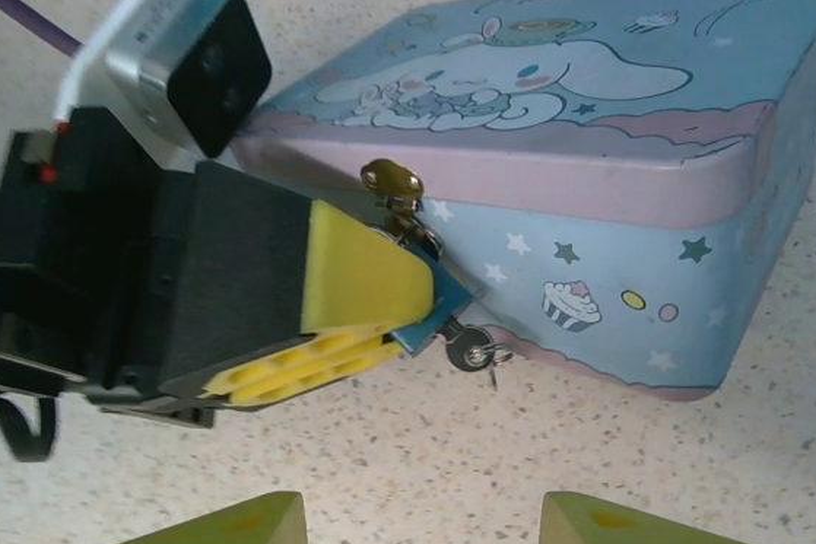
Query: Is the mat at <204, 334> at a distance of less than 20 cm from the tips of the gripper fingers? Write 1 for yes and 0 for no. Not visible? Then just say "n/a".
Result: n/a
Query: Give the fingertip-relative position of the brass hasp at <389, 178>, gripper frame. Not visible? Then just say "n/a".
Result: 0.9 cm left, 3.4 cm up and 9.2 cm forward
